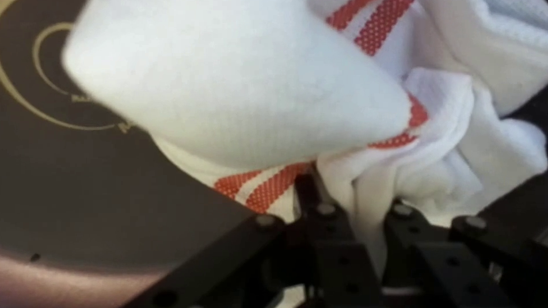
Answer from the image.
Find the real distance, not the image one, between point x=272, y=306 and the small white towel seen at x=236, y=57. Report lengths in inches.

2.9

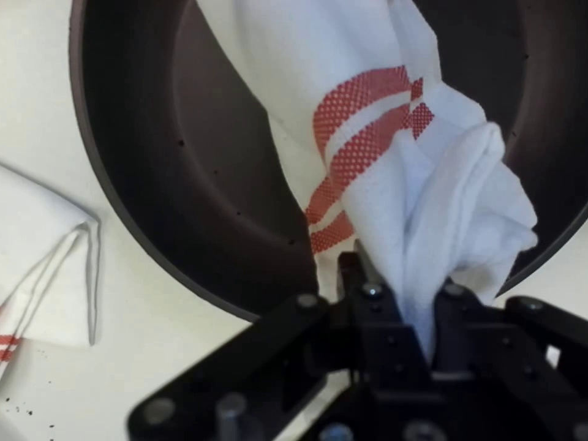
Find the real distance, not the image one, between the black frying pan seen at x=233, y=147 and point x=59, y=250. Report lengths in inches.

5.9

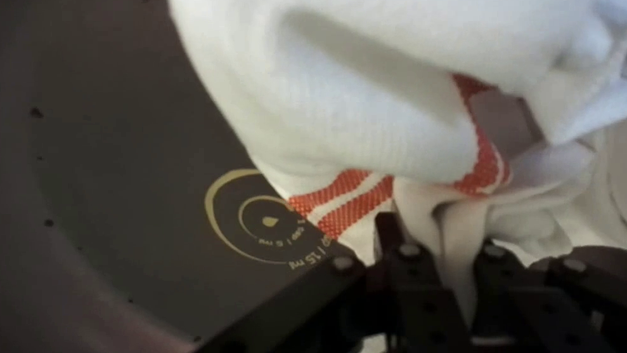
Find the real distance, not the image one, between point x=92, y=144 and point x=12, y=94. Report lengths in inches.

1.4

